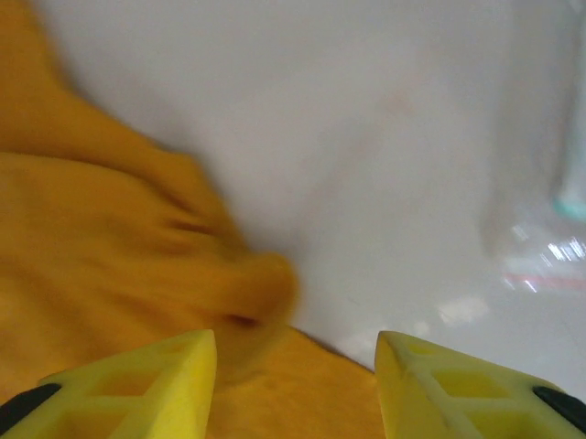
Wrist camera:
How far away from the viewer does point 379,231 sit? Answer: 18.4 cm
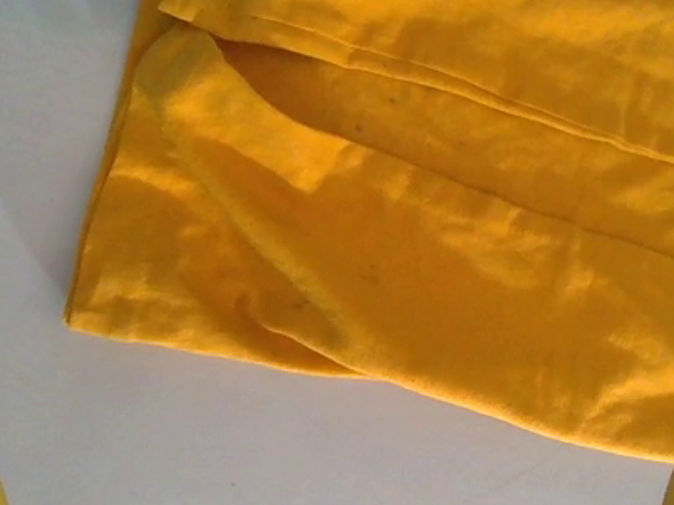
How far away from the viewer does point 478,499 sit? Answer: 27.3 cm
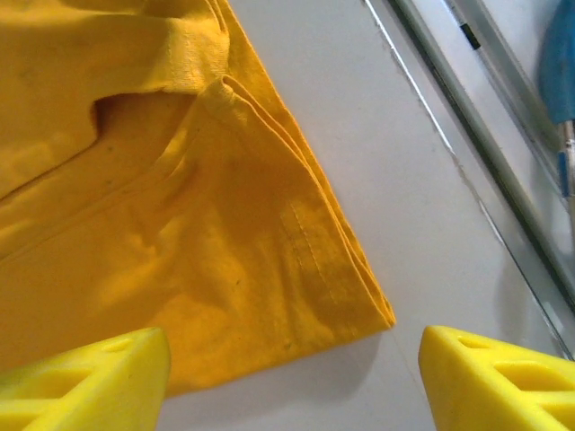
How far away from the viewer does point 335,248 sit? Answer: 13.5 cm
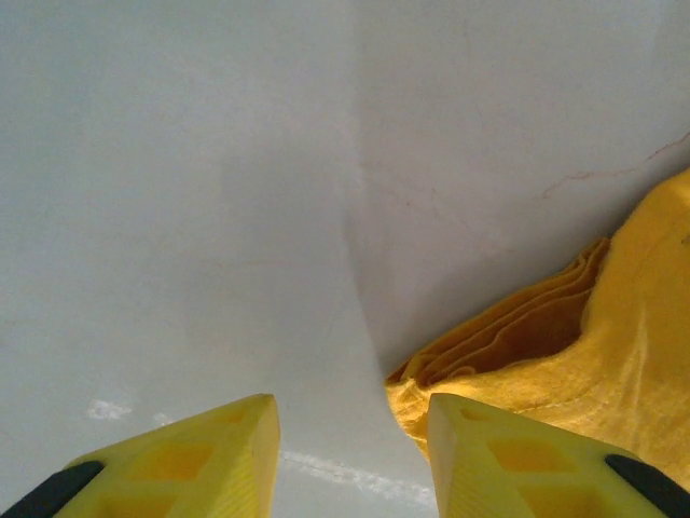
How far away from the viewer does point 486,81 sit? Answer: 11.9 cm
